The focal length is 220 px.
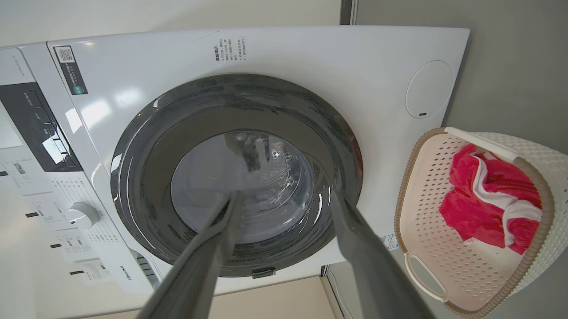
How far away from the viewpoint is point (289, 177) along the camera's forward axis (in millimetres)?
512

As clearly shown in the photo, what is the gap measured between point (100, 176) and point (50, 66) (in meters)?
0.20

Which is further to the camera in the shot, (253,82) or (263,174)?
(263,174)

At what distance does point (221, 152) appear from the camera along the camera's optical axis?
1.446 feet

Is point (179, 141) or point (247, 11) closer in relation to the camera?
point (179, 141)

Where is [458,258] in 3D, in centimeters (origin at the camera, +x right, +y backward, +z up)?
(36.0, -44.1, -20.4)

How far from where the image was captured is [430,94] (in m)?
0.44

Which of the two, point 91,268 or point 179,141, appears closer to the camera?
point 179,141

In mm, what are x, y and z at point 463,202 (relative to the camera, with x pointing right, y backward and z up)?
(361, -430, -84)

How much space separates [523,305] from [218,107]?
0.66 m

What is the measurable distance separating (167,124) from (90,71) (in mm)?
137

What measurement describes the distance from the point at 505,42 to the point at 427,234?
401 millimetres

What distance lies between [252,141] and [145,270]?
435 millimetres

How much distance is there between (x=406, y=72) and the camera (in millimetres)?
410

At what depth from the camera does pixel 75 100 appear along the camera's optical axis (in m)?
0.34

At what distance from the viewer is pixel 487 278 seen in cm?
39.3

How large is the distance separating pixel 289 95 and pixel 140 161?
0.27 m

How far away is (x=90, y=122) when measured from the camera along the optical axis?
1.162ft

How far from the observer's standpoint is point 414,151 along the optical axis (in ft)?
1.37

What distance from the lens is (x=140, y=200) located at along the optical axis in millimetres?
406

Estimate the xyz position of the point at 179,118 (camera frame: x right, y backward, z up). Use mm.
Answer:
(-164, -343, 65)
